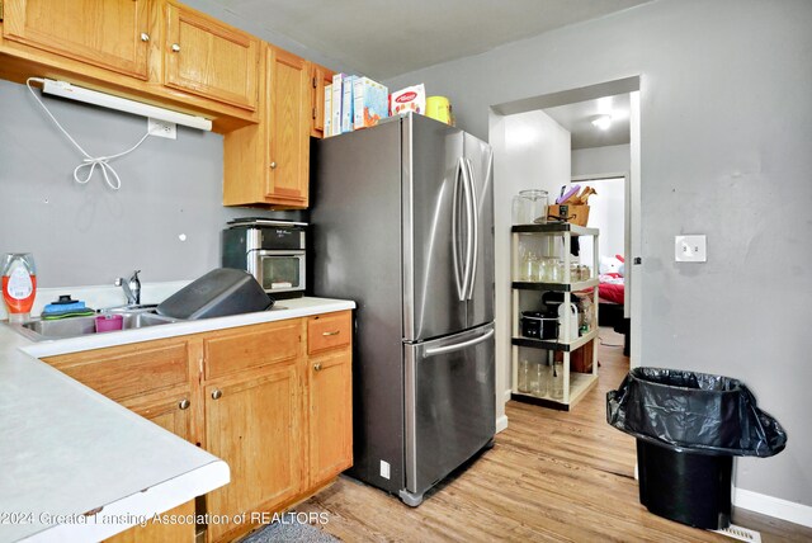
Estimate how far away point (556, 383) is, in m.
3.50
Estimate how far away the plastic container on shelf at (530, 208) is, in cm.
376.4
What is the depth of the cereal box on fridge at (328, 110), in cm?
249.0
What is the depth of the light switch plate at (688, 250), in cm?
213.5
